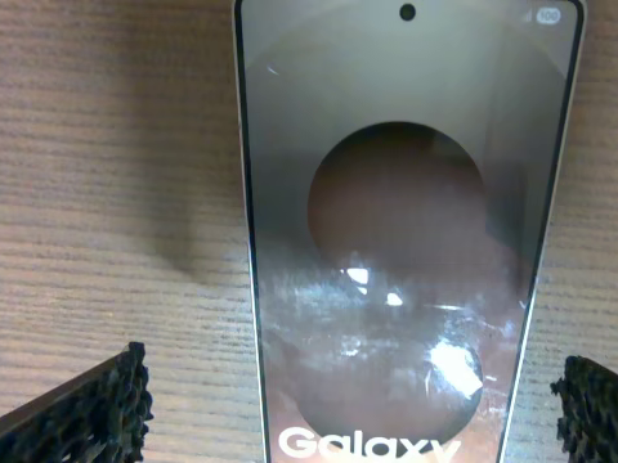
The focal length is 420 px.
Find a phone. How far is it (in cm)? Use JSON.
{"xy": [406, 94], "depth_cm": 9.7}
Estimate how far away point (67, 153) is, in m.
0.11
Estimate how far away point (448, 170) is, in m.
0.10
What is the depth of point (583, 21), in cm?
9.1
